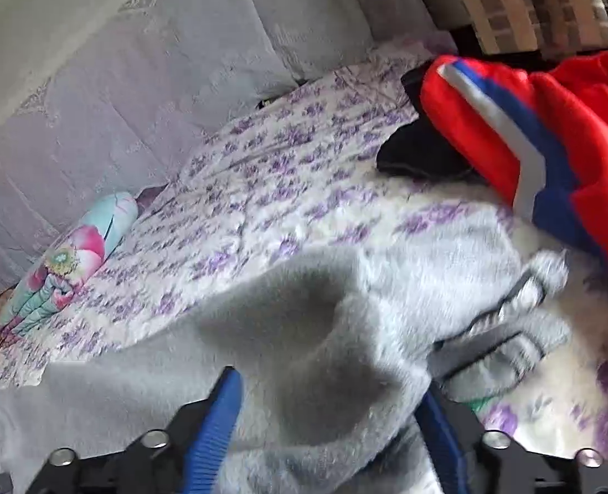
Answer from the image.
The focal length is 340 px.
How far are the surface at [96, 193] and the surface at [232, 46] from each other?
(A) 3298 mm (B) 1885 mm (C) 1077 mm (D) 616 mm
(D) 616 mm
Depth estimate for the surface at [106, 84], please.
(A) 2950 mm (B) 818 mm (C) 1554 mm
(B) 818 mm
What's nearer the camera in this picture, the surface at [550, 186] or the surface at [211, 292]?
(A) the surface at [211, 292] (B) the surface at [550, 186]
(B) the surface at [550, 186]
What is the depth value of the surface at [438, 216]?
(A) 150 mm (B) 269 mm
(B) 269 mm
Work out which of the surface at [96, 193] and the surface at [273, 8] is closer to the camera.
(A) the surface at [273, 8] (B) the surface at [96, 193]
(A) the surface at [273, 8]
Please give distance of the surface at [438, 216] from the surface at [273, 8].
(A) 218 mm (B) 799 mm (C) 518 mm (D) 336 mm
(B) 799 mm
